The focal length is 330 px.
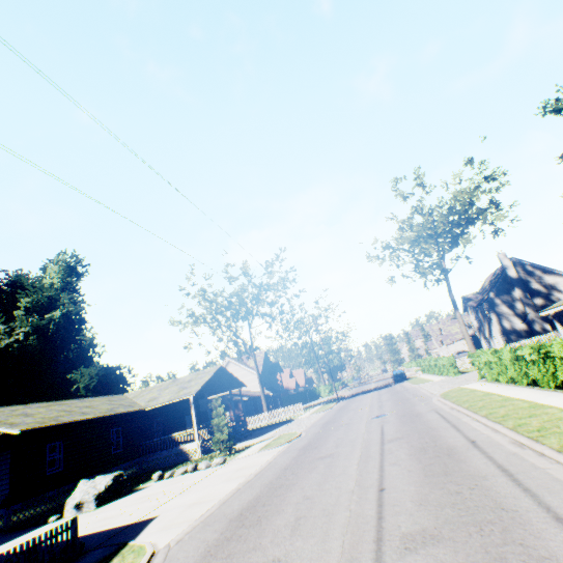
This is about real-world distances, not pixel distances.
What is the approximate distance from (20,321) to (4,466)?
2410 cm

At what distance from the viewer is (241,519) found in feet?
29.4

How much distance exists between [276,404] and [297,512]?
5672cm

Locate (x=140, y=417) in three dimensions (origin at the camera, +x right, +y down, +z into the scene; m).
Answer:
(-11.45, 11.06, 28.39)

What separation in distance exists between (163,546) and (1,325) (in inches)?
1567

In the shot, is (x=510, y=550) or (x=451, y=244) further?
(x=451, y=244)

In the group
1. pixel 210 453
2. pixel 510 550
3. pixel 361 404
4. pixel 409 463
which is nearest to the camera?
pixel 510 550

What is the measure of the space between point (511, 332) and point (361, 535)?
146 feet

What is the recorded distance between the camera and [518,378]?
1568 centimetres

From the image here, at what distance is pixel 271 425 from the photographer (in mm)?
36144

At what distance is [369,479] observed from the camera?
9.10 metres

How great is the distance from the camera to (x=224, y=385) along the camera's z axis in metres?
33.2

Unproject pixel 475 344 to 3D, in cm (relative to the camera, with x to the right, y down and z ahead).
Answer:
(3534, 1142, 5942)

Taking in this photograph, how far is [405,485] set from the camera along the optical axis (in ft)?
25.9

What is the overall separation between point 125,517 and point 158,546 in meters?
5.60

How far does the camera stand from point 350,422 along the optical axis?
20939 mm

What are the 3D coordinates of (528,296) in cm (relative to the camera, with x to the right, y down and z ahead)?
(3142, 182, 4092)

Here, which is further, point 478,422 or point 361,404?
point 361,404

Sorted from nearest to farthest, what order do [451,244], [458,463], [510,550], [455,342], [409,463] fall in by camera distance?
[510,550] < [458,463] < [409,463] < [451,244] < [455,342]

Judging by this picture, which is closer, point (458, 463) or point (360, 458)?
point (458, 463)

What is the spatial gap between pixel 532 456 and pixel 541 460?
0.38m

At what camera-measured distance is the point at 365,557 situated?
545cm

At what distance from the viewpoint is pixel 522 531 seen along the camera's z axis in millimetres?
4846
